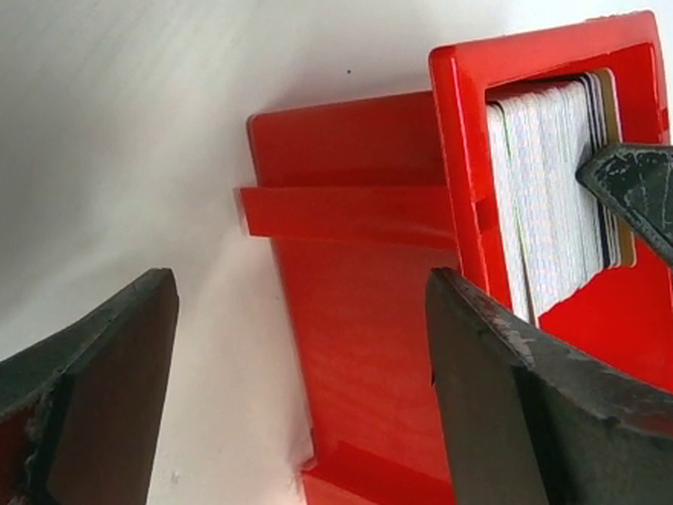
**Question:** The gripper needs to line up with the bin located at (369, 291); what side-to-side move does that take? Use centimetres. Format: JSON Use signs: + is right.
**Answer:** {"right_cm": 1.8}

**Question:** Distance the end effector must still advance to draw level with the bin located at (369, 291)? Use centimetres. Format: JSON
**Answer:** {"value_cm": 1.1}

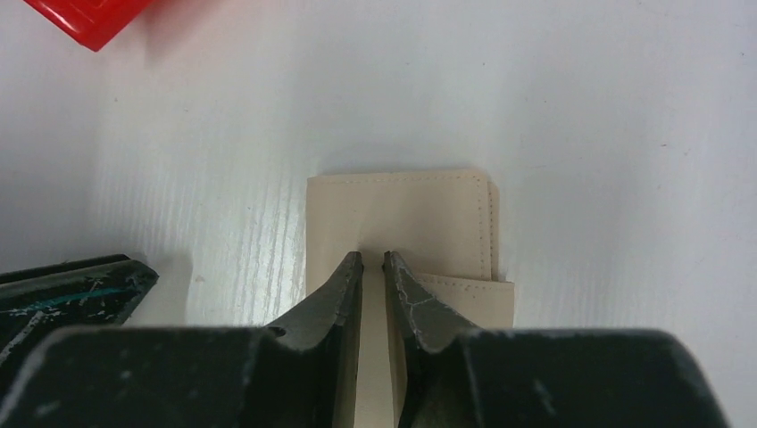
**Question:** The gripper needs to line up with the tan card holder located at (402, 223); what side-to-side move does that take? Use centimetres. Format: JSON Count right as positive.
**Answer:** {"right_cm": 1.2}

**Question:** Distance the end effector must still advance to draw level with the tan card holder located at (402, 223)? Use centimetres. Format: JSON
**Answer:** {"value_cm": 1.2}

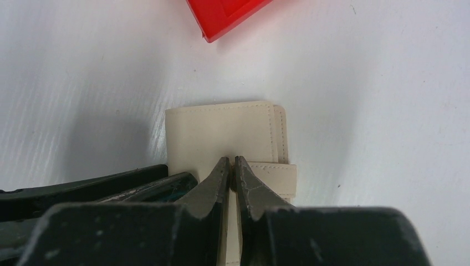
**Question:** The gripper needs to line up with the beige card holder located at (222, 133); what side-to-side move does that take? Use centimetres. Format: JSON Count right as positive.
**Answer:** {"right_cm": -0.6}

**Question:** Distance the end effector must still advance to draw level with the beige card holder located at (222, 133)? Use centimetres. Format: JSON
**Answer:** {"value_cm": 1.5}

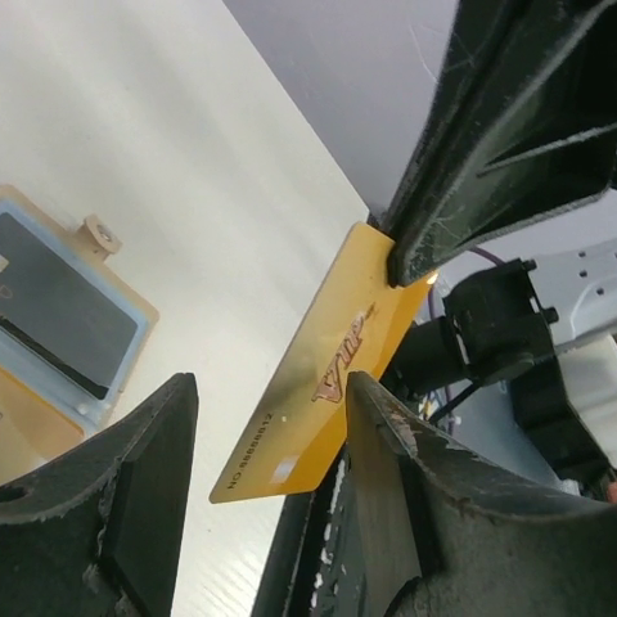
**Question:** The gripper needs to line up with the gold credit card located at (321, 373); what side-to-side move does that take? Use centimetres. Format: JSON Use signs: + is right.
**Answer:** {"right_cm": 1.4}

